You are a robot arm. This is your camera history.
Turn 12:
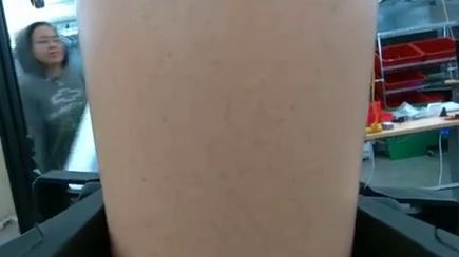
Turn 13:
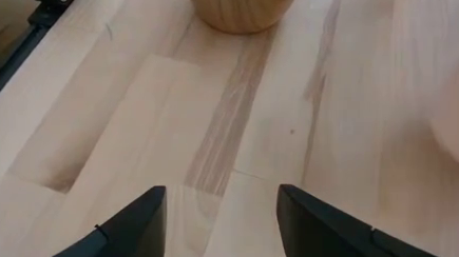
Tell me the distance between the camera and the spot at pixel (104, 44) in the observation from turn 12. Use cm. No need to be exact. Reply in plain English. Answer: The distance from the camera to the spot at pixel (104, 44) in the observation from turn 12 is 6 cm.
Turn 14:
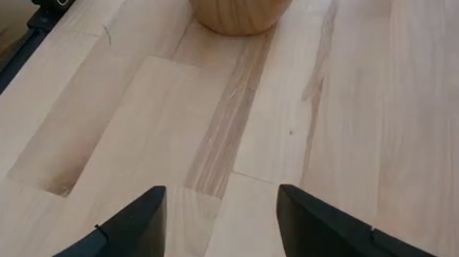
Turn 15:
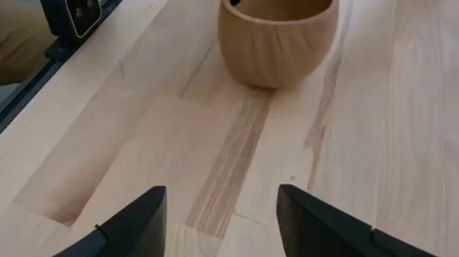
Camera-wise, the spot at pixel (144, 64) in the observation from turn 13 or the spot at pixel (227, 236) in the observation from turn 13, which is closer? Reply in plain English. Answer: Between the spot at pixel (144, 64) in the observation from turn 13 and the spot at pixel (227, 236) in the observation from turn 13, the one closer to the camera is the spot at pixel (227, 236) in the observation from turn 13.
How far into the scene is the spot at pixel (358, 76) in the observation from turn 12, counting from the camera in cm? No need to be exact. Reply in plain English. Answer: Seen from the camera, the spot at pixel (358, 76) in the observation from turn 12 lies at a depth of 7 cm.
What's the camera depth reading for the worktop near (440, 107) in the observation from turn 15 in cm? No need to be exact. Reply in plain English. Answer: From the lens, the worktop near (440, 107) in the observation from turn 15 is about 32 cm away.
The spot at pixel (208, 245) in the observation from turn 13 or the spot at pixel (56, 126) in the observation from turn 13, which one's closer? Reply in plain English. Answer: Of the spot at pixel (56, 126) in the observation from turn 13 and the spot at pixel (208, 245) in the observation from turn 13, the camera is closer to the spot at pixel (208, 245) in the observation from turn 13.
